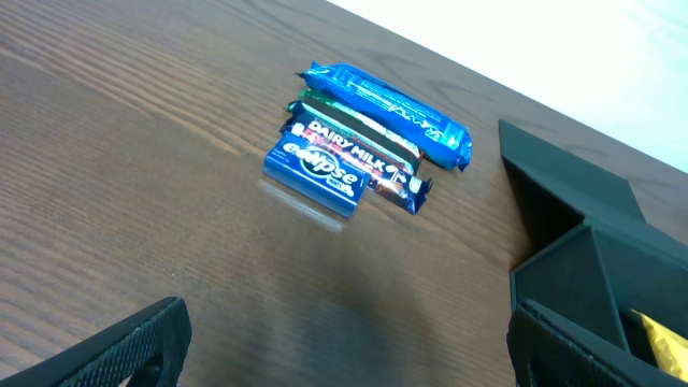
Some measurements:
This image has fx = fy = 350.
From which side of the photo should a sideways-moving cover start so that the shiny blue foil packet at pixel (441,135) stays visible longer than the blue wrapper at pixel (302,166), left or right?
Left
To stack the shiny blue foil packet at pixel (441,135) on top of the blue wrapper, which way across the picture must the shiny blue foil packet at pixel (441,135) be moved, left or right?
Left
